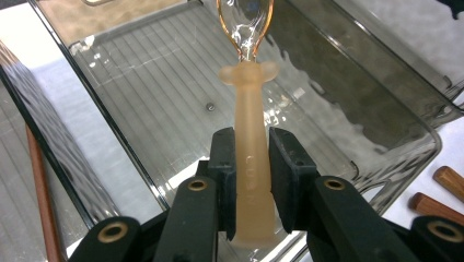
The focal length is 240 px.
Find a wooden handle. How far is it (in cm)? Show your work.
Position in the image: (447, 177)
Opposite edges: (447, 189), (458, 175)
Size in pixels = √((458 − 447)² + (189 − 175)²) = 18 px
Real size ≈ 1.6 cm
Distance = focal length × real size / size in pixels = 240 × 1.6 / 18 = 21.3 cm
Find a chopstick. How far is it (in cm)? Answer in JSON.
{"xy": [45, 210], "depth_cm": 15.9}
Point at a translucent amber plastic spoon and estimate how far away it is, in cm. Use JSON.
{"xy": [253, 226], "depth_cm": 7.9}
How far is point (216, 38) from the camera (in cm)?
25.4
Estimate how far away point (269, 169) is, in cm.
8.7
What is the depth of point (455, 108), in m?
0.157
